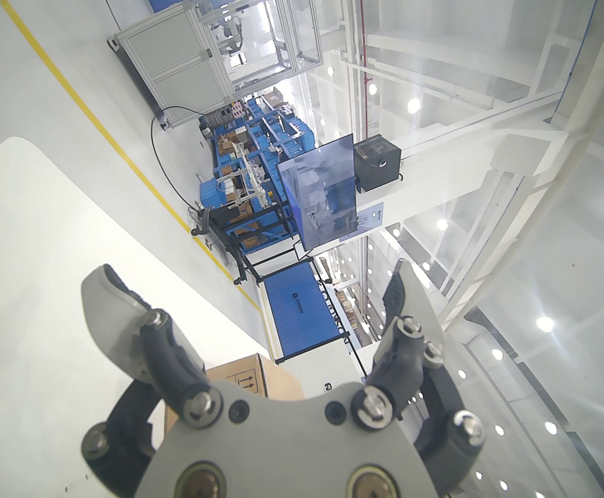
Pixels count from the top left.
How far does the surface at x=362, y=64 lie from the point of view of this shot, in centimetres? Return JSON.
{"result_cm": 428.8}
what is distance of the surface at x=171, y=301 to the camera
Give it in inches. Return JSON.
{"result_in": 17.9}
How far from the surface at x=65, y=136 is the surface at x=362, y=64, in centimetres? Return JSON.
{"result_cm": 515.8}
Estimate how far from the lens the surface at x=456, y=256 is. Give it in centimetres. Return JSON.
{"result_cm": 452.8}
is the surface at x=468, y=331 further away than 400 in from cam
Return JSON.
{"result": false}
